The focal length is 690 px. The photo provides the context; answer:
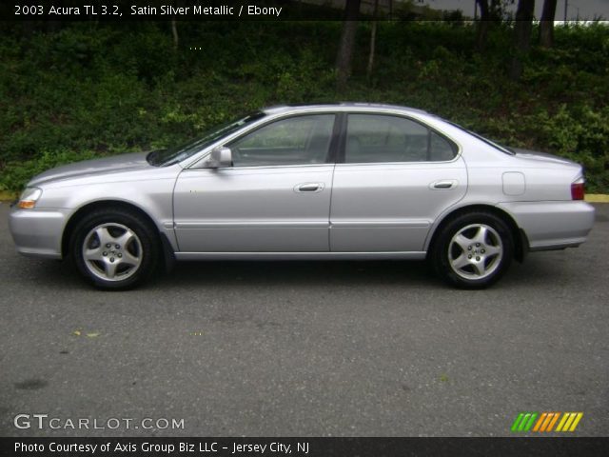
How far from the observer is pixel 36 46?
42.5ft

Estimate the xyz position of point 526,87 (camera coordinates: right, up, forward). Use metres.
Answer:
(4.21, 2.68, 13.15)

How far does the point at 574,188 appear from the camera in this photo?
226 inches

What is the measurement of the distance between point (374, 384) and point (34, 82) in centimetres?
1019

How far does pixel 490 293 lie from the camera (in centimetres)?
572

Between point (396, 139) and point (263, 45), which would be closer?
point (396, 139)

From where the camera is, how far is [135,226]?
214 inches

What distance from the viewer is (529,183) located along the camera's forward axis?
5.65 meters

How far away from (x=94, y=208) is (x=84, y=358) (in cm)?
155

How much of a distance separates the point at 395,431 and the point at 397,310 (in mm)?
1820

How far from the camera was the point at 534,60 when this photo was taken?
13.8 m

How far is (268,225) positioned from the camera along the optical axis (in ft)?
18.0

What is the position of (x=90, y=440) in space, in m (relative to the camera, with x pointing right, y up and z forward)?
(-1.04, -1.03, 3.39)

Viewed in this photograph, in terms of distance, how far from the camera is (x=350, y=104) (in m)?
5.92

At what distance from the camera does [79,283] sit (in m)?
5.80

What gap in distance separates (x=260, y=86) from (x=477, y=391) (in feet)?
31.2

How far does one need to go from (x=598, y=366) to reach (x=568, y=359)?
18cm

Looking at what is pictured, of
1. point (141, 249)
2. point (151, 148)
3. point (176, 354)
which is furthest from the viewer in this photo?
point (151, 148)

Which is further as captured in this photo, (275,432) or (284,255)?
(284,255)

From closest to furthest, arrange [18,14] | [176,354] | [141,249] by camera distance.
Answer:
1. [176,354]
2. [141,249]
3. [18,14]

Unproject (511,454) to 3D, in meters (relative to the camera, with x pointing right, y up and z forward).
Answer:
(1.00, -1.09, 3.34)

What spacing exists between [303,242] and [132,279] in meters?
1.39

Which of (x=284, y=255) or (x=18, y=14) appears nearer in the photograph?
(x=284, y=255)
